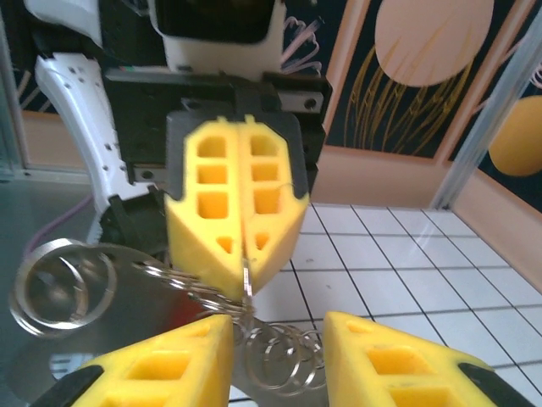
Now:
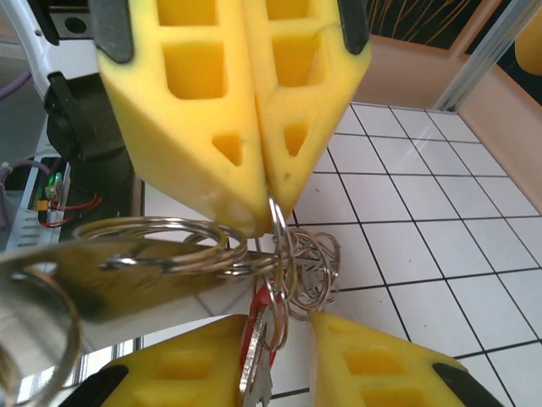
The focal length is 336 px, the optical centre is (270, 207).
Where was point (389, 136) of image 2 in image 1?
[391, 235]
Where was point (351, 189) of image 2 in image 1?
[360, 284]
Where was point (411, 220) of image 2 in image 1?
[421, 312]
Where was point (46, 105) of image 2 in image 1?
[101, 220]
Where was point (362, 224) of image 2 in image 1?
[373, 317]
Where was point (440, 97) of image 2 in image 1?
[434, 198]
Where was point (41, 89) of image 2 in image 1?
[100, 208]
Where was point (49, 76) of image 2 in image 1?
[109, 198]
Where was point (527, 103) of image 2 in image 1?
[512, 200]
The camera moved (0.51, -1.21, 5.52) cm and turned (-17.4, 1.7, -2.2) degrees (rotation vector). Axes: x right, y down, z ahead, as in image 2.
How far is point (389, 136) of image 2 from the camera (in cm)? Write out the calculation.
Match in image 1: (391, 235)
Lens distortion: small
Without the rotation = (391, 235) rotated by (17.4, -1.7, 2.2) degrees = (383, 136)
Disparity in x = 383 - 389 = -6 px, too small to triangulate
Depth by eye ≈ 65.8 cm
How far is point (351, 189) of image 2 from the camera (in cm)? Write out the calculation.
Match in image 1: (360, 284)
Lens distortion: small
Without the rotation = (360, 284) rotated by (17.4, -1.7, 2.2) degrees = (346, 184)
Disparity in x = 346 - 351 = -5 px, too small to triangulate
Depth by eye ≈ 53.5 cm
